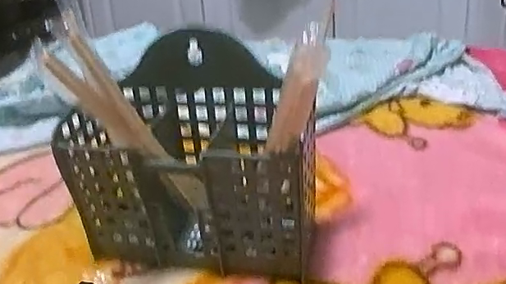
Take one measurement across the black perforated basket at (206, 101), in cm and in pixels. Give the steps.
Actual size ≈ 17.3 cm
Opposite edges: (176, 266), (197, 29)
Apparent size = √((197 − 176)² + (266 − 29)²) = 238 px
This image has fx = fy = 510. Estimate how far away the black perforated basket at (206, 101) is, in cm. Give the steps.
Depth = focal length × actual size ÷ apparent size = 510 × 17.3 ÷ 238 = 37.1 cm
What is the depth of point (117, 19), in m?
1.54
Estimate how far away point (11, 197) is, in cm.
44.0
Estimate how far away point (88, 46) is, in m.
0.27
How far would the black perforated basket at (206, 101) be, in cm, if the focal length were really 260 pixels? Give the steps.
Depth = focal length × actual size ÷ apparent size = 260 × 17.3 ÷ 238 = 18.9 cm
